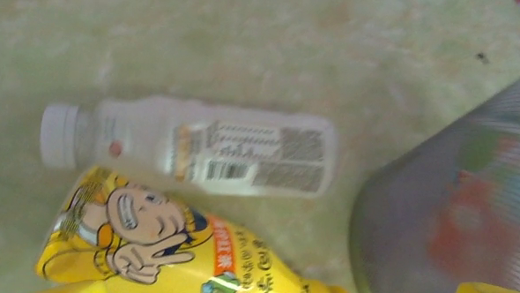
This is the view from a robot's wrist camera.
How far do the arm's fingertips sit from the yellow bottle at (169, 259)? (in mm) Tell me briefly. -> 110mm in a straight line.
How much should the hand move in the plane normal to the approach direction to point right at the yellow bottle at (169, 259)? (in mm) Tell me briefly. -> It's 60mm left and 61mm down in the gripper's frame.
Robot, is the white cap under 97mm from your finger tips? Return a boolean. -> False
